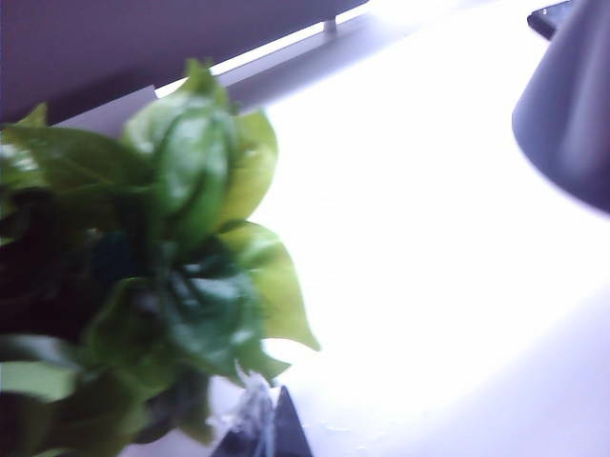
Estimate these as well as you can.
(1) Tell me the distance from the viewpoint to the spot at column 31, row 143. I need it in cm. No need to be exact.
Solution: Estimated at 19 centimeters.
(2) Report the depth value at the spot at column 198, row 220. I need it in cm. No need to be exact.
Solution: 19 centimeters, roughly.
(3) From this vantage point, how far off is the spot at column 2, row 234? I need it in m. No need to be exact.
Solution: It's roughly 0.17 meters from the lens.
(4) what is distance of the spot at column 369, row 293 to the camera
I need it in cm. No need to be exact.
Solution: It's roughly 42 centimeters from the lens.
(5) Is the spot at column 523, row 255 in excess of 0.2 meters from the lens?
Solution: yes
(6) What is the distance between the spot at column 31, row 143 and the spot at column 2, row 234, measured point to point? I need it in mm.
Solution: I get 44 millimeters.
